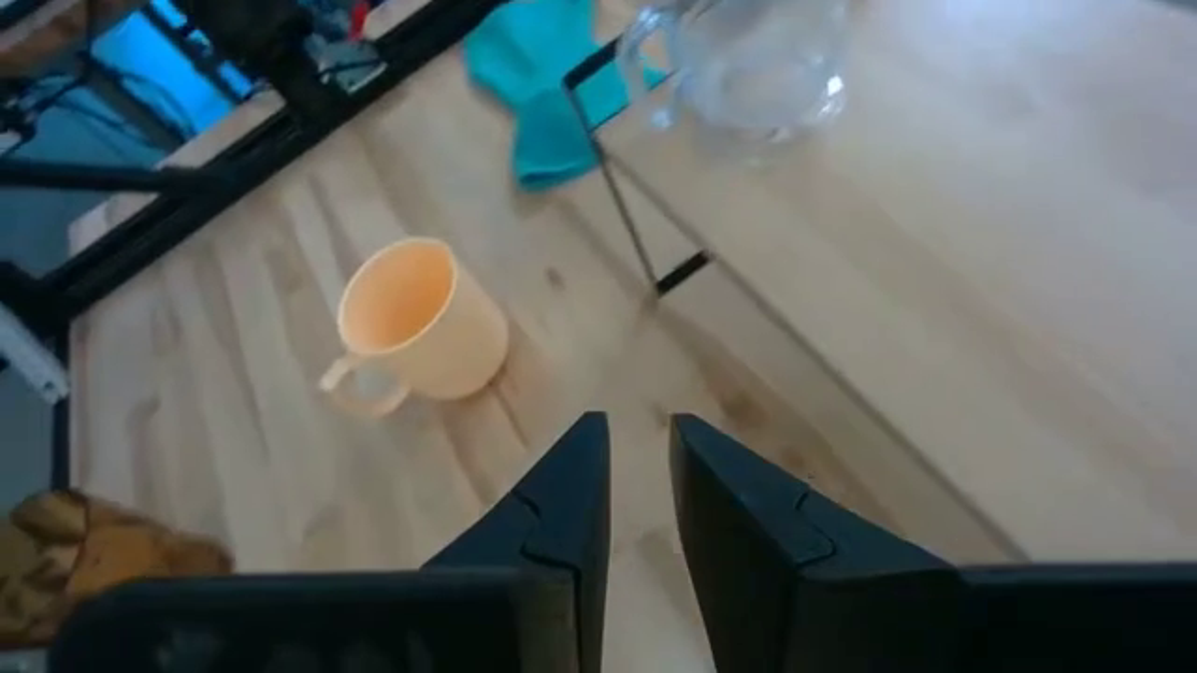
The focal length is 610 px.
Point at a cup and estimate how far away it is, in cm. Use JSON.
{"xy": [431, 356], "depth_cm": 37.4}
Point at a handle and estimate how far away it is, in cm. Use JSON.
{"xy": [367, 408], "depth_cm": 45.2}
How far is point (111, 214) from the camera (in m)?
0.73
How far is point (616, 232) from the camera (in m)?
0.47
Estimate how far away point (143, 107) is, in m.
1.46
